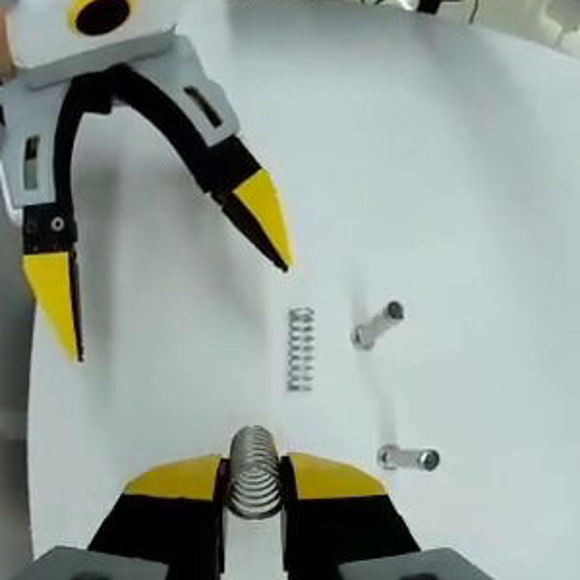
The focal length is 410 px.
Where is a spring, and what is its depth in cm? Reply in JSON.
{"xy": [298, 372], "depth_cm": 24.6}
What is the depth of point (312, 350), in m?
0.251
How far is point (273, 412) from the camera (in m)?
0.237
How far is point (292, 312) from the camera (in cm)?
25.8
